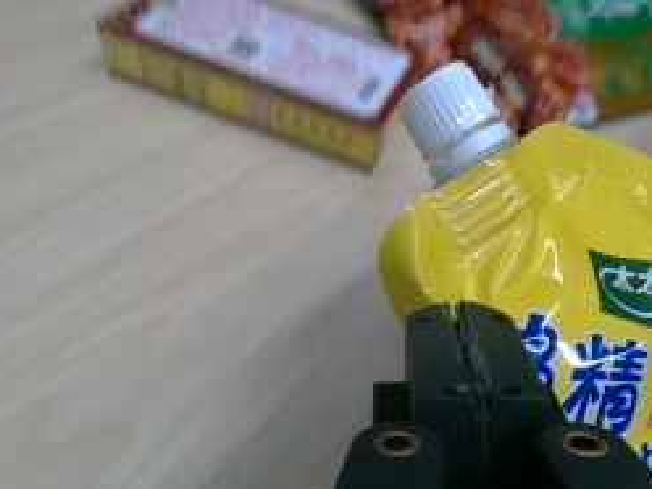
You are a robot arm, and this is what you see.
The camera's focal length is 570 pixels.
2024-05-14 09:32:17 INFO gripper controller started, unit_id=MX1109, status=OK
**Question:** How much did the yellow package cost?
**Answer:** I can't tell its price from the photo.

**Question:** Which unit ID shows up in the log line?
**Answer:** The unit ID in the log line is MX1109.

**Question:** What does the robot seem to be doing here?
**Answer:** Reaching for a yellow pouch

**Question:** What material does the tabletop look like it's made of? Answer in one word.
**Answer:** Wood

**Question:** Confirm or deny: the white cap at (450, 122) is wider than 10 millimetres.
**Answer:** yep

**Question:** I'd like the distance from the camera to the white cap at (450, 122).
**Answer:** About 139 millimetres.

